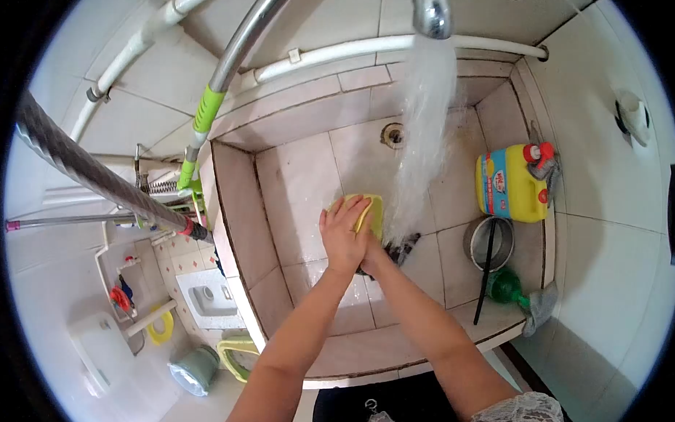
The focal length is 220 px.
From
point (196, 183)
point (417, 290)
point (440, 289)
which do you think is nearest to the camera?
point (417, 290)

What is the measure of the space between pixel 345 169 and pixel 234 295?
1.208 ft

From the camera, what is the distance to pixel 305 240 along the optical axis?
1.765 feet

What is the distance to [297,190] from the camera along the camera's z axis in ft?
1.739

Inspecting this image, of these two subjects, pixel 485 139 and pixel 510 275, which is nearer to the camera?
pixel 510 275

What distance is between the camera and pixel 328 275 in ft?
1.196

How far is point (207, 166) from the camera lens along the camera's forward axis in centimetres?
36.7

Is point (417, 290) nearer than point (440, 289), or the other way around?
point (417, 290)

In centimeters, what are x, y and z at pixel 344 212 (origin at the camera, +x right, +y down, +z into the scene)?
(1.1, 0.2, 38.5)

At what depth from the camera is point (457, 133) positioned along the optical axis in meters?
0.487

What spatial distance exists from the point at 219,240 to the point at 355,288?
13.40 inches

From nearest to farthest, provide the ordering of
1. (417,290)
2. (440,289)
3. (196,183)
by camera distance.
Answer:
(417,290) → (196,183) → (440,289)

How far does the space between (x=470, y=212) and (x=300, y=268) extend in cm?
45.7

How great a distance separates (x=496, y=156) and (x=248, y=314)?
0.600m

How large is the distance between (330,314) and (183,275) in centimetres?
128.6

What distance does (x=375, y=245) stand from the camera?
0.392 meters

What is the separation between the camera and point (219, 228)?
0.371m

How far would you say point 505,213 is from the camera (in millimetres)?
359

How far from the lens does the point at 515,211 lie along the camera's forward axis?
322 mm

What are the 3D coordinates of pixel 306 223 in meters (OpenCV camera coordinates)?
(-0.073, 0.030, 0.534)

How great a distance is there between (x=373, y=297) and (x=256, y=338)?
0.302 m

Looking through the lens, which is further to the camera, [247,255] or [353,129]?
[353,129]

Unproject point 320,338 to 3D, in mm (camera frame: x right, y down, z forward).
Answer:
(-27, 196, 304)
